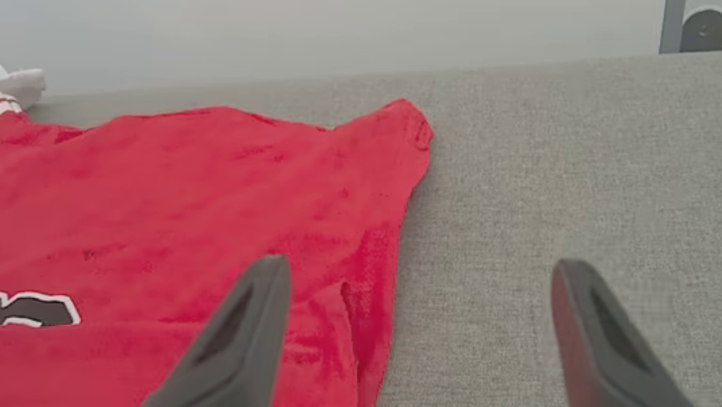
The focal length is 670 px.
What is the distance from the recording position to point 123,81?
0.678 m

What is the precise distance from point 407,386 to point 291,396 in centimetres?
4.4

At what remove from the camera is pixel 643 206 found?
0.305 metres

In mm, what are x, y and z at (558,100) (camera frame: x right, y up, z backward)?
(115, 60, -377)

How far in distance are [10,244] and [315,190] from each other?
159mm

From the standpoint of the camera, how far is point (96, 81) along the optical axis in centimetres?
68.1

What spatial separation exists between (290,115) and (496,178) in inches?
5.57

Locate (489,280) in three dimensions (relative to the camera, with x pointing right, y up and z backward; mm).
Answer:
(56, -33, -288)

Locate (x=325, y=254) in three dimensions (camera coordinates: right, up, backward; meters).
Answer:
(-0.015, -0.022, -0.296)

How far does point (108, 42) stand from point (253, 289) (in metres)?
0.620

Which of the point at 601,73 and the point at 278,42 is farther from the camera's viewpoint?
the point at 278,42

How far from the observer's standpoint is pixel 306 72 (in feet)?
2.143

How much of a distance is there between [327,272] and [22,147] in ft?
0.764

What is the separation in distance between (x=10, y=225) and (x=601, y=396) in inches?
13.78

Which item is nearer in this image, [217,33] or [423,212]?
[423,212]

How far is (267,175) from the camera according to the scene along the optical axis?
0.346m

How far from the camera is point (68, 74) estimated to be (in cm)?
67.8

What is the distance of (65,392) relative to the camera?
0.904 feet

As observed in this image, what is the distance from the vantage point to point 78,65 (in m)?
0.670

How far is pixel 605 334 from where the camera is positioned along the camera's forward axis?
0.296ft
